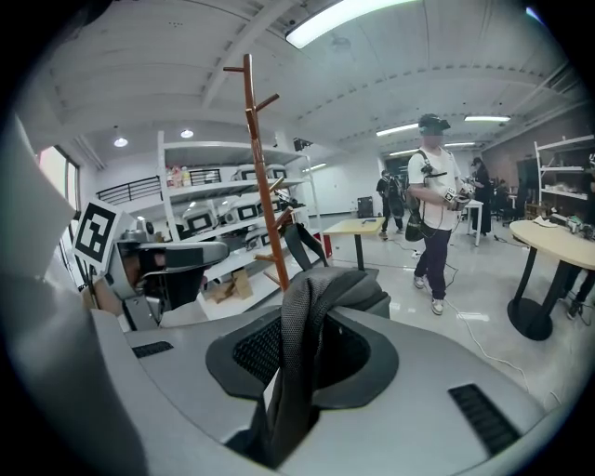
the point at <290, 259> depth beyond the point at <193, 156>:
1.30 m
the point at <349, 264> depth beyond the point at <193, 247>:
2.11 m
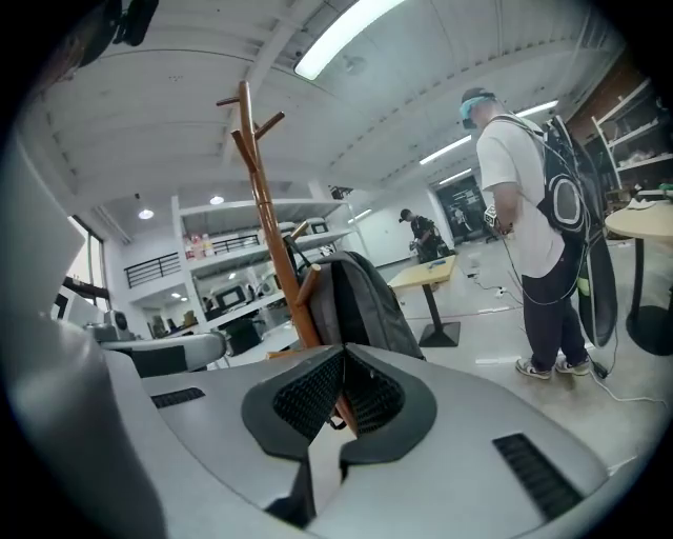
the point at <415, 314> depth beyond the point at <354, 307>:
1.90 m
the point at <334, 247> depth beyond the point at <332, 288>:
2.35 m
